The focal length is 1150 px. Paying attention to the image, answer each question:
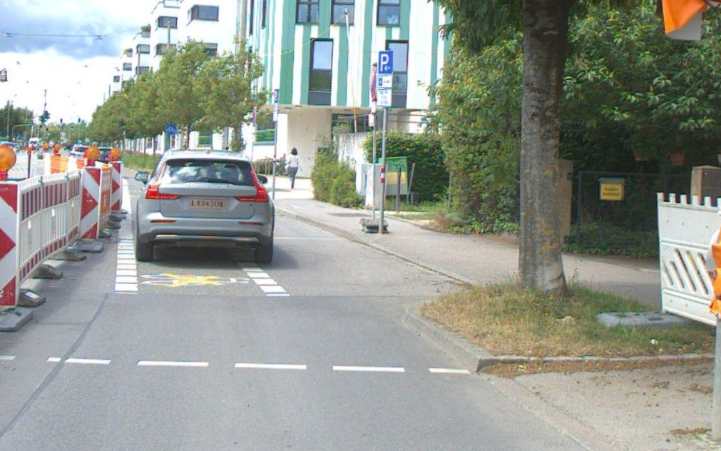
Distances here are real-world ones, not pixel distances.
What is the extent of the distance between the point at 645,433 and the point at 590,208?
54.4 ft

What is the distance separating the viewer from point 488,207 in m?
21.9

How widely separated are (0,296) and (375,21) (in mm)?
48598

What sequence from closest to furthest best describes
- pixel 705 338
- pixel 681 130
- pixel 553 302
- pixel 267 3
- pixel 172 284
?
pixel 705 338 < pixel 553 302 < pixel 172 284 < pixel 681 130 < pixel 267 3

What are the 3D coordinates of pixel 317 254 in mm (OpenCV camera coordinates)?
(-644, 414, 17395)

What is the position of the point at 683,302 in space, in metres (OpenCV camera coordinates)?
(2.71, 0.61, 9.93)

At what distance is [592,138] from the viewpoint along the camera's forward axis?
18.7m

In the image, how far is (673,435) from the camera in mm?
6604

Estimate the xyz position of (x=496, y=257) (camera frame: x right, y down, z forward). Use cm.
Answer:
(202, 45, 1740)

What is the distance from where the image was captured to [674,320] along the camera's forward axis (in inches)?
392

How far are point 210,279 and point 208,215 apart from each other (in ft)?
3.51

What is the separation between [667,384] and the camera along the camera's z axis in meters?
7.90

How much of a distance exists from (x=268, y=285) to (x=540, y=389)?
6.06m

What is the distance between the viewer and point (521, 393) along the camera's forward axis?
7.61m

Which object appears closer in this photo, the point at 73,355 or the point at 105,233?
the point at 73,355

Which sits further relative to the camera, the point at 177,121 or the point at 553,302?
the point at 177,121

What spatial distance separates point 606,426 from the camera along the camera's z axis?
6.78 metres

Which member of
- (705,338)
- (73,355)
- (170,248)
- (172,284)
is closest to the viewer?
(73,355)

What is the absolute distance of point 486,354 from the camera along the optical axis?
8530 mm

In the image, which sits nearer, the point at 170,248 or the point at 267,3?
the point at 170,248

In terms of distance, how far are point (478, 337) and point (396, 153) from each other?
73.5 ft

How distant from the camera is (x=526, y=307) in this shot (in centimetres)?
1029

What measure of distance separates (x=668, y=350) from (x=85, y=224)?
1022 centimetres
